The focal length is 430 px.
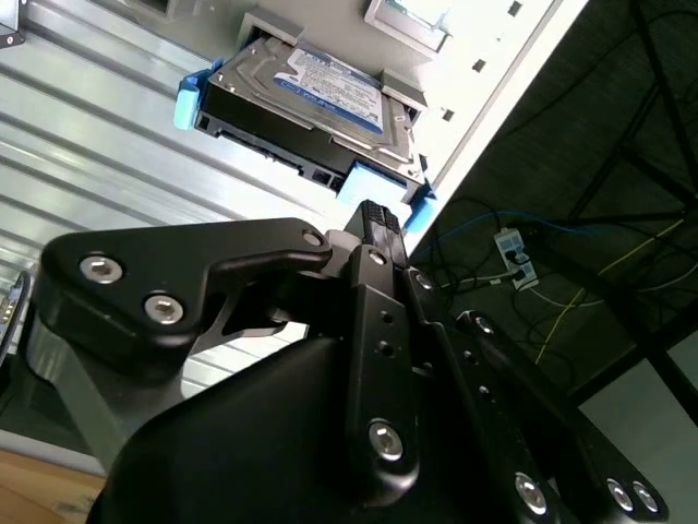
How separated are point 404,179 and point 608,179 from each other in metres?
1.230

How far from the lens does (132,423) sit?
2.55 inches

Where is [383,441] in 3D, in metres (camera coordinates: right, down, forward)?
(0.005, 0.028, 0.065)

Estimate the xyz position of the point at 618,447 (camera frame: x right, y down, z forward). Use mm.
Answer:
(929, 641, 1461)

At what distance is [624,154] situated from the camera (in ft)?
3.684

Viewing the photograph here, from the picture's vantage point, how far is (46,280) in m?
0.068

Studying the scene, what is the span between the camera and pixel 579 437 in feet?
0.299

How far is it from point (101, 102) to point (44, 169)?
8.9cm

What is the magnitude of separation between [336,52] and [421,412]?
0.901ft

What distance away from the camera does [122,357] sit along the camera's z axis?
68mm

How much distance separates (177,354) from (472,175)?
123.1 cm

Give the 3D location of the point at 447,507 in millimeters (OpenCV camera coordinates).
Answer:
(16, 39, 68)

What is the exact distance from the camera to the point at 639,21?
0.977 metres

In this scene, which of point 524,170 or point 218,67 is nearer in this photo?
point 218,67

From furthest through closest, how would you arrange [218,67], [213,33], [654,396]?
[654,396]
[213,33]
[218,67]

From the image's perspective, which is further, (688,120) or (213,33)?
(688,120)

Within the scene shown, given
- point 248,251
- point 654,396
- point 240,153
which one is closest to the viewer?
point 248,251

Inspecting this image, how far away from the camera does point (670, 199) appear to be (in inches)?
47.52

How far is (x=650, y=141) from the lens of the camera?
3.694 feet

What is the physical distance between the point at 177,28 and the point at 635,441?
172.9cm

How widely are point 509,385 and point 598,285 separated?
1454mm

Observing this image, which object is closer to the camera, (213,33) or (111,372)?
(111,372)

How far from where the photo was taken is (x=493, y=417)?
7.9 cm
